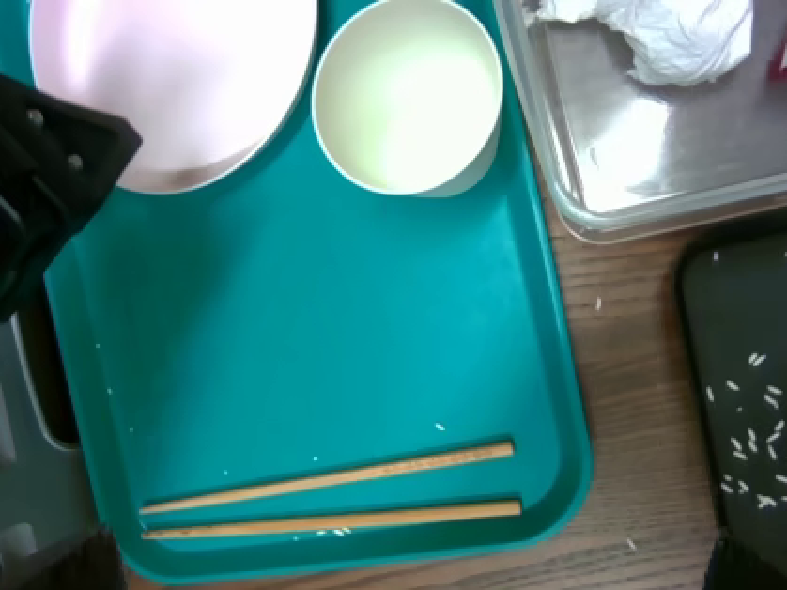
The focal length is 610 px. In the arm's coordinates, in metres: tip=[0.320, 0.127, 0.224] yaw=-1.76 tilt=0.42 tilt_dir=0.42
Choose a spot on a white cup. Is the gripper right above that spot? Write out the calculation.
White cup: pixel (410, 81)
Where the gripper would land: (523, 365)
Gap right in the picture ≈ -0.041 m
Gap up in the picture ≈ 0.122 m
Picture right, in the arm's axes = (cos(yaw), sin(yaw)) = (cos(-1.76), sin(-1.76)) = (-0.188, -0.982)
Picture up, in the arm's axes = (-sin(yaw), cos(yaw)) = (0.982, -0.188)
Move = gap right × picture right + gap up × picture up = -0.041 × (-0.188, -0.982) + 0.122 × (0.982, -0.188) = (0.128, 0.017) m
New position = tip + move = (0.320, 0.127) + (0.128, 0.017) = (0.448, 0.144) m
Distance to move = √(0.128² + 0.017²) = 0.129 m
Lined up (within 0.02 m)? 0.129 ≥ 0.02, so no
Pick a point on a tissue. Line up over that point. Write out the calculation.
Tissue: pixel (686, 34)
Where the gripper would land: (523, 365)
Gap right in the picture ≈ 0.066 m
Gap up in the picture ≈ 0.145 m
Picture right, in the arm's axes = (cos(yaw), sin(yaw)) = (cos(-1.76), sin(-1.76)) = (-0.188, -0.982)
Picture up, in the arm's axes = (-sin(yaw), cos(yaw)) = (0.982, -0.188)
Move = gap right × picture right + gap up × picture up = 0.066 × (-0.188, -0.982) + 0.145 × (0.982, -0.188) = (0.130, -0.092) m
New position = tip + move = (0.320, 0.127) + (0.130, -0.092) = (0.450, 0.035) m
Distance to move = √(0.130² + (-0.092)²) = 0.159 m
Lined up to begin with (within 0.02 m)? 0.159 ≥ 0.02, so no
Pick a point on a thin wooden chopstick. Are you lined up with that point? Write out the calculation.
Thin wooden chopstick: pixel (464, 457)
Where the gripper would land: (523, 365)
Gap right in the picture ≈ -0.029 m
Gap up in the picture ≈ -0.050 m
Picture right, in the arm's axes = (cos(yaw), sin(yaw)) = (cos(-1.76), sin(-1.76)) = (-0.188, -0.982)
Picture up, in the arm's axes = (-sin(yaw), cos(yaw)) = (0.982, -0.188)
Move = gap right × picture right + gap up × picture up = -0.029 × (-0.188, -0.982) + (-0.050) × (0.982, -0.188) = (-0.044, 0.038) m
New position = tip + move = (0.320, 0.127) + (-0.044, 0.038) = (0.276, 0.165) m
Distance to move = √((-0.044)² + 0.038²) = 0.058 m
Lined up (within 0.02 m)? 0.058 ≥ 0.02, so no
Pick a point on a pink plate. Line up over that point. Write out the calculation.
Pink plate: pixel (188, 66)
Where the gripper would land: (523, 365)
Gap right in the picture ≈ -0.195 m
Gap up in the picture ≈ 0.165 m
Picture right, in the arm's axes = (cos(yaw), sin(yaw)) = (cos(-1.76), sin(-1.76)) = (-0.188, -0.982)
Picture up, in the arm's axes = (-sin(yaw), cos(yaw)) = (0.982, -0.188)
Move = gap right × picture right + gap up × picture up = -0.195 × (-0.188, -0.982) + 0.165 × (0.982, -0.188) = (0.199, 0.160) m
New position = tip + move = (0.320, 0.127) + (0.199, 0.160) = (0.519, 0.287) m
Distance to move = √(0.199² + 0.160²) = 0.255 m
Lined up to begin with (within 0.02 m)? 0.255 ≥ 0.02, so no
